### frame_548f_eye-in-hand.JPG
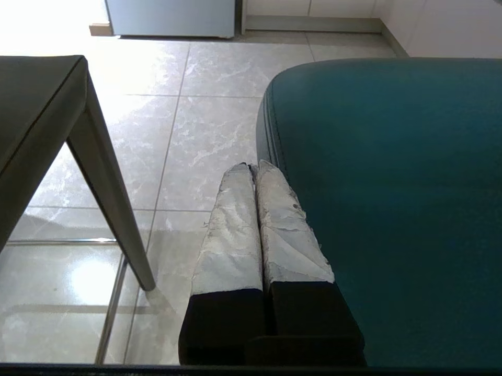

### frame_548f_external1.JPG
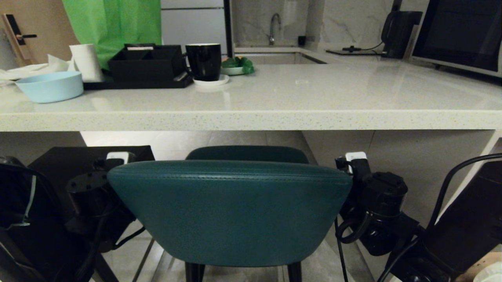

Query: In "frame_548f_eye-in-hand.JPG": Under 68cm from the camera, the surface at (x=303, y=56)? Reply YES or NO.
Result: NO
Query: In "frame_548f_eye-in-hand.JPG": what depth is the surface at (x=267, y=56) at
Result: 159cm
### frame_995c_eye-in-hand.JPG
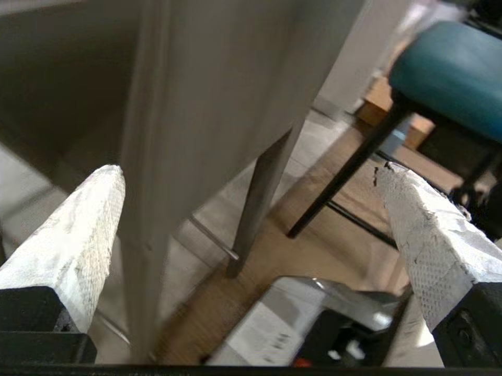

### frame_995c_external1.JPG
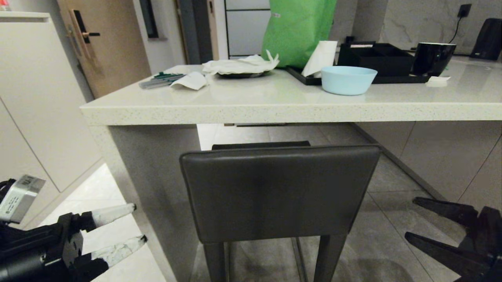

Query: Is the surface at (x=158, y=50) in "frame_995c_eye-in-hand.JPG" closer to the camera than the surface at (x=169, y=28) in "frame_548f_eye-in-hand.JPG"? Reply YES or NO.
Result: YES
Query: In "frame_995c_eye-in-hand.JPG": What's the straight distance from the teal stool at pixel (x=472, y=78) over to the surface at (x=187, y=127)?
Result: 62cm
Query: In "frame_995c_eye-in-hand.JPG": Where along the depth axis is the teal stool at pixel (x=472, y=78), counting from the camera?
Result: 65cm
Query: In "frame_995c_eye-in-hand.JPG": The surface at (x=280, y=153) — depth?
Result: 59cm
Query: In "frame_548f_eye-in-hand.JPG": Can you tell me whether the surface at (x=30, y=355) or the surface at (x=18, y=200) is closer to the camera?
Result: The surface at (x=18, y=200)
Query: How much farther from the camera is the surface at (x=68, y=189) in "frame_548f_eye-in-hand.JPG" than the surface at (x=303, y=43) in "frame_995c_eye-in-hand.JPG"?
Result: 62cm
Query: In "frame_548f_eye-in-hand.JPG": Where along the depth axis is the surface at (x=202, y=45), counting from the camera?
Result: 164cm
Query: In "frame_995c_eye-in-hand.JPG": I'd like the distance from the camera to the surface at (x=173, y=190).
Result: 30cm
